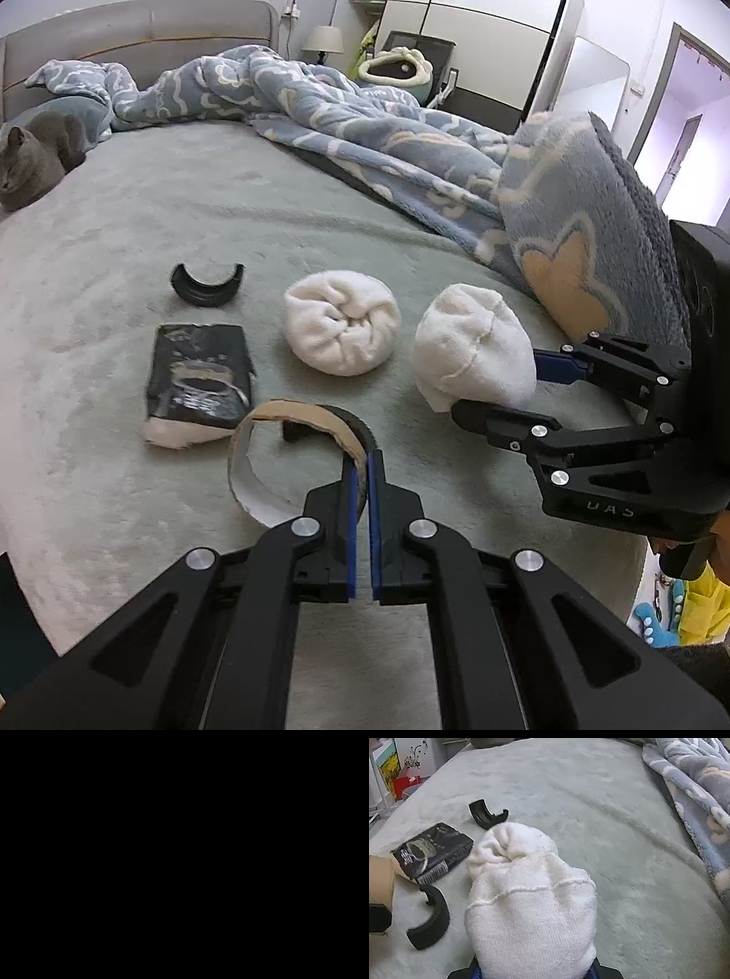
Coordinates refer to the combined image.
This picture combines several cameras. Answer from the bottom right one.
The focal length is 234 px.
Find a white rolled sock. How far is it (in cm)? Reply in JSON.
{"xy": [531, 925], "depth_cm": 9.4}
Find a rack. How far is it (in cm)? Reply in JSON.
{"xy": [371, 781], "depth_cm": 107.1}
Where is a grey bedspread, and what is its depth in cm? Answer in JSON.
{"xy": [592, 815], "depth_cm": 27.4}
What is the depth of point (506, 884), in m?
0.102
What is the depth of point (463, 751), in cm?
62.6
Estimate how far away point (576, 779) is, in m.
0.369
